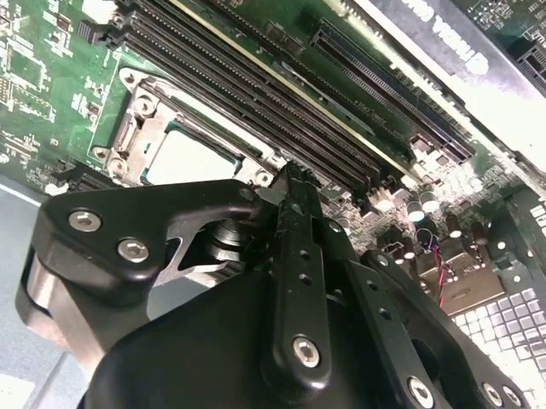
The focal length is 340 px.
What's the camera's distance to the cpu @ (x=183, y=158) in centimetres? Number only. 17.7
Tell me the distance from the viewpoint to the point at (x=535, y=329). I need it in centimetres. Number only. 15.6
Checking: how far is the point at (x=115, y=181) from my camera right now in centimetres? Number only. 20.1
